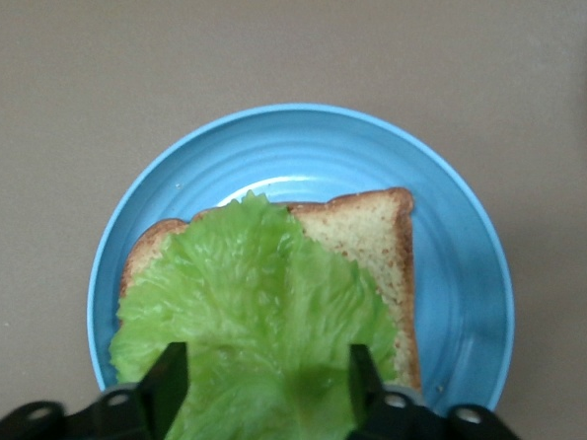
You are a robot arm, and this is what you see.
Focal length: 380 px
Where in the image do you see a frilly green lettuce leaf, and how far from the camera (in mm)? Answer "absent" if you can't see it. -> <255, 300>, 168 millimetres
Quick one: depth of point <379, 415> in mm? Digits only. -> 104
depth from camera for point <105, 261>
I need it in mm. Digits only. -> 187
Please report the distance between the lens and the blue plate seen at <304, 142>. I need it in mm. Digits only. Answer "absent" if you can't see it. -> 193
